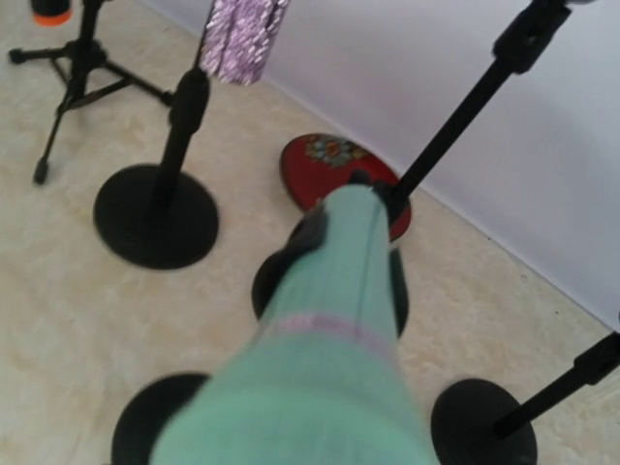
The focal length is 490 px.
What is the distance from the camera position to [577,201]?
0.564 meters

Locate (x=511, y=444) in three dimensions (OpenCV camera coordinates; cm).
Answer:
(18.3, 18.7, 39.9)

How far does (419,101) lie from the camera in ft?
1.929

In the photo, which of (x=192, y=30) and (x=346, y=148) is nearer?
(x=346, y=148)

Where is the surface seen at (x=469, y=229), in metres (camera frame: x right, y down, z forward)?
(0.208, -0.005, 0.610)

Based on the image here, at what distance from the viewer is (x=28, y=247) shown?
35.6 cm

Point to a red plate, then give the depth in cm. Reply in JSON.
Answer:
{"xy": [325, 157], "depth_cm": 56.4}

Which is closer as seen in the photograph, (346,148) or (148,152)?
(148,152)

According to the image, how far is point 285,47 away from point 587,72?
37.0 cm

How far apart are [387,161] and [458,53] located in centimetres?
17.3

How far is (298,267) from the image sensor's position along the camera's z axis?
0.129 meters

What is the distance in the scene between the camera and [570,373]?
0.332 metres

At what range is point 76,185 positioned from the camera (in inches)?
16.19

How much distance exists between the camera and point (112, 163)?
0.445 metres

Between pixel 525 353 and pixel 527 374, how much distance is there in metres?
0.028

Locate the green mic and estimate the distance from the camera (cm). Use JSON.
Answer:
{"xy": [334, 328], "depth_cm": 8.9}

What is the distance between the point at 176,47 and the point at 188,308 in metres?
0.380

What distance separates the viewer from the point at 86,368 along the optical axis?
0.319 m

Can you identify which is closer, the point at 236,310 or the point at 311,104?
the point at 236,310
